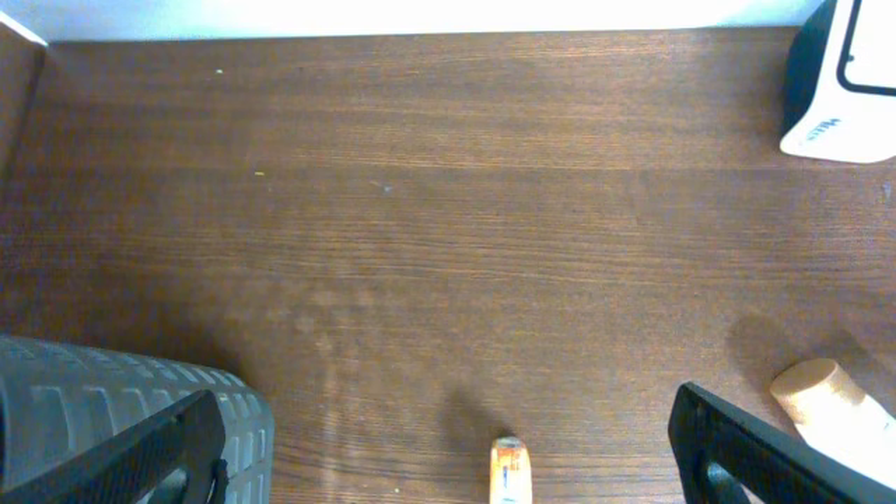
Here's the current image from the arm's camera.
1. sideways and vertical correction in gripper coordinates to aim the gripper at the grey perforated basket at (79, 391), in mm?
Move 146 millimetres left and 55 millimetres down.
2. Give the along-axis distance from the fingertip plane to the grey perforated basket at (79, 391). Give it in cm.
The grey perforated basket at (79, 391): 6.5 centimetres.
